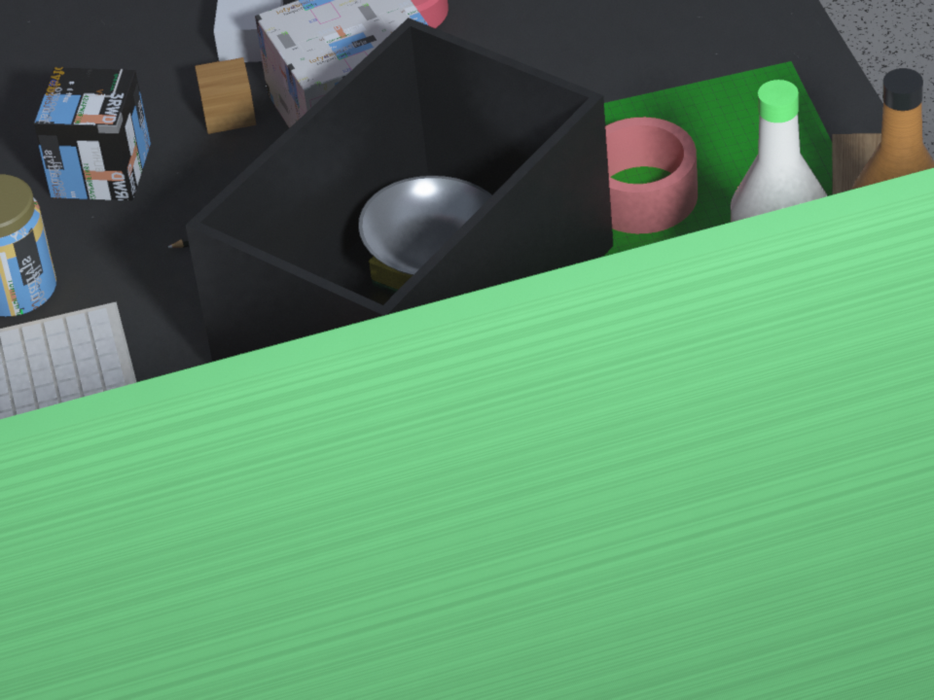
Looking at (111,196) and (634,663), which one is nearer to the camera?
(634,663)

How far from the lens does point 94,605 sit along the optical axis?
2.067 m

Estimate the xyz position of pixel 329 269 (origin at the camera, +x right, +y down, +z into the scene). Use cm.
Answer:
(-11.8, -6.9, 272.6)

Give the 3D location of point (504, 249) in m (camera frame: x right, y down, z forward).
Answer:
(0.030, -0.081, 2.561)

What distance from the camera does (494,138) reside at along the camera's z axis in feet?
8.905

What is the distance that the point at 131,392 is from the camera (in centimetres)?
196.7

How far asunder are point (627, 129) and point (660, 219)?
0.092 m

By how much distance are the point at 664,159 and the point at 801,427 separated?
0.662m

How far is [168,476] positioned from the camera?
6.586ft

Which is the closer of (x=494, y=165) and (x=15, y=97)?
(x=494, y=165)

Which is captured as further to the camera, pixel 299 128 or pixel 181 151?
pixel 181 151

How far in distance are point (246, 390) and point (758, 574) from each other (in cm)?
45.7

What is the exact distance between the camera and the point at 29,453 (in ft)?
6.424

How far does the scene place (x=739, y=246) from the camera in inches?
79.47

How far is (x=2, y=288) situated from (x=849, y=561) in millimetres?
815

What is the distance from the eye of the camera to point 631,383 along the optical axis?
81.70 inches

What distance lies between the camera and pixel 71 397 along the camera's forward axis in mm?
2624
